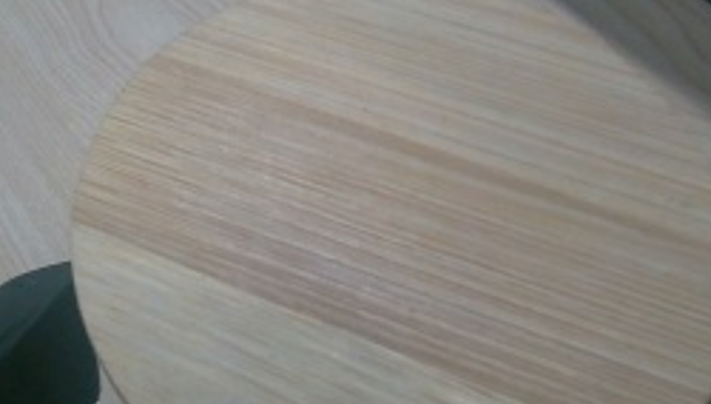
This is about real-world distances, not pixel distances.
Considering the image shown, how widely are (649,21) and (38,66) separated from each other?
7.30 inches

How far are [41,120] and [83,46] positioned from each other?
0.098ft

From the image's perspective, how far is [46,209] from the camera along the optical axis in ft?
0.514

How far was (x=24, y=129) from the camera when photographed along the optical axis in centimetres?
17.1

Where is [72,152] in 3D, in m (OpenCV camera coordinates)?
(-0.079, -0.014, 0.167)

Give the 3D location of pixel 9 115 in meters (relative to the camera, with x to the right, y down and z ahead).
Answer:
(-0.101, -0.025, 0.173)

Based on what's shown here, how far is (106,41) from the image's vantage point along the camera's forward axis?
18.9 centimetres

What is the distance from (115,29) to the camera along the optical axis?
7.55 inches

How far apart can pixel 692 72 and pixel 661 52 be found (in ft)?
0.034

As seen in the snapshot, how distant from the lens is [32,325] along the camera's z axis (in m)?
0.068

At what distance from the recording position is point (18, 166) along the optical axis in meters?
0.164

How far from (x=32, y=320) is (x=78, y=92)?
0.126 metres

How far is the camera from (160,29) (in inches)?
7.57

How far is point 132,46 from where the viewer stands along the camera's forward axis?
18.8cm
